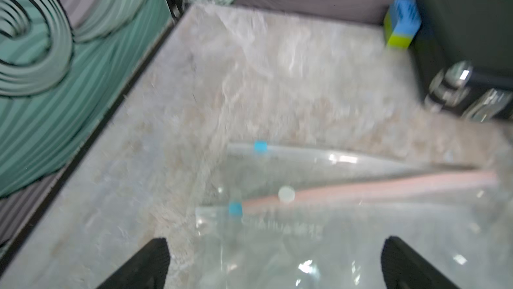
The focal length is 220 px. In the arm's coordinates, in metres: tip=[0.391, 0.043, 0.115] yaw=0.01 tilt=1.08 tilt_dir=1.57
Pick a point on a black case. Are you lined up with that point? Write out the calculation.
Black case: at (501, 51)
Where the gripper would land if it went straight down: (272, 265)
Error right in the image ≈ 0.268 m
Error up in the image ≈ 0.194 m
Image right, in the arm's axes = (cos(yaw), sin(yaw)) = (cos(0.01), sin(0.01)) = (1.000, 0.010)
Image up, in the arm's axes = (-sin(yaw), cos(yaw)) = (-0.010, 1.000)
Move = error right × image right + error up × image up = 0.268 × (1.000, 0.010) + 0.194 × (-0.010, 1.000) = (0.266, 0.197) m
Target = tip + move = (0.391, 0.043) + (0.266, 0.197) = (0.657, 0.240) m
Distance to move = √(0.266² + 0.197²) = 0.331 m
Lined up (within 0.02 m)? 0.331 ≥ 0.02, so no
